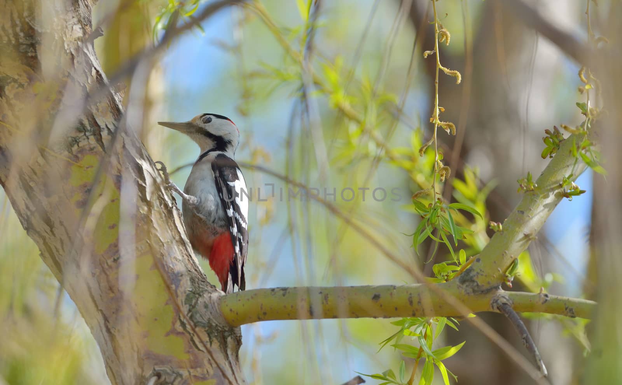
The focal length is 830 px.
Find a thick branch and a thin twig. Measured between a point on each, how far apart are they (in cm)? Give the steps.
Thick branch: at (382, 303), depth: about 95.5 cm
Thin twig: at (520, 328), depth: about 91.2 cm
Gap in the image plane: about 14.9 cm
Depth gap = 95.5 - 91.2 = 4.3 cm
Distance = sqrt(gap in the image plane^2 + depth gap^2) = sqrt(14.9^2 + 4.3^2) = 15.5 cm
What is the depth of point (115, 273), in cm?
102.0
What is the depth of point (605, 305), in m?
0.73
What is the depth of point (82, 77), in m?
1.05
